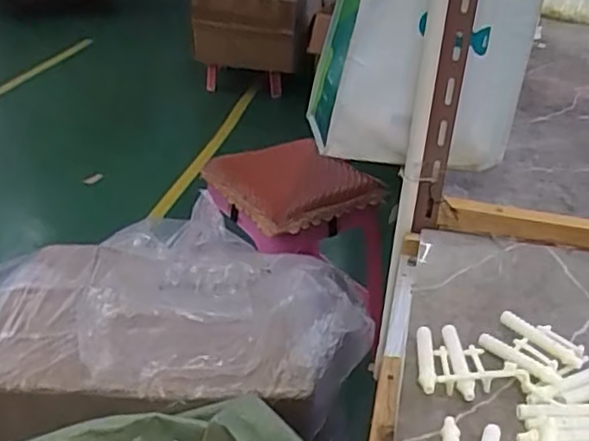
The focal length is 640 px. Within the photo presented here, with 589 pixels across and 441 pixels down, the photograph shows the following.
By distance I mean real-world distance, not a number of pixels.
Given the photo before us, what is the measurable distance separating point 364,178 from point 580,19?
2.782 ft

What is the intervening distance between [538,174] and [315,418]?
1.570 feet

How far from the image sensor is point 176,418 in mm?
835

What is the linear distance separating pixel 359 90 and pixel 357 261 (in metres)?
0.68

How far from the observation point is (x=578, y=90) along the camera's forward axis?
1270mm

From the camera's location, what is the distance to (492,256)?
2.443 ft

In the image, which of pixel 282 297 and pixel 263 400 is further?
pixel 282 297

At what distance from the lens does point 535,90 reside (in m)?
1.31

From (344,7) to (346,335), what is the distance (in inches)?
17.29

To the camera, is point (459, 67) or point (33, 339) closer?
point (459, 67)

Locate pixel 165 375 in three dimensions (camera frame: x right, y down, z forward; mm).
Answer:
(-171, 210, 881)

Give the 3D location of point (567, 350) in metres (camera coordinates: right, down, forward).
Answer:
(0.271, 0.129, 0.599)

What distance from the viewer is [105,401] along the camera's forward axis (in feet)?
2.87

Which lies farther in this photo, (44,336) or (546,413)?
(44,336)

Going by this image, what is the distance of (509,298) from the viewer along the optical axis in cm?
71.5

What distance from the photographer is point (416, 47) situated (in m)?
0.71

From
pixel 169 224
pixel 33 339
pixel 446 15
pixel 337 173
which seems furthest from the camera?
pixel 337 173

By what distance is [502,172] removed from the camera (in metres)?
0.90

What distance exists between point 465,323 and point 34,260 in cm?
73.4

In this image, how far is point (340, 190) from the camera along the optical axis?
132.3cm

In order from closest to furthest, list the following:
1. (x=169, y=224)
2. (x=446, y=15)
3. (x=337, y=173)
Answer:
(x=446, y=15) < (x=169, y=224) < (x=337, y=173)

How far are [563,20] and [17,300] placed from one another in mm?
1529

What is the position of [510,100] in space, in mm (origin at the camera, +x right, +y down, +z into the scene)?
(261, -145, 752)
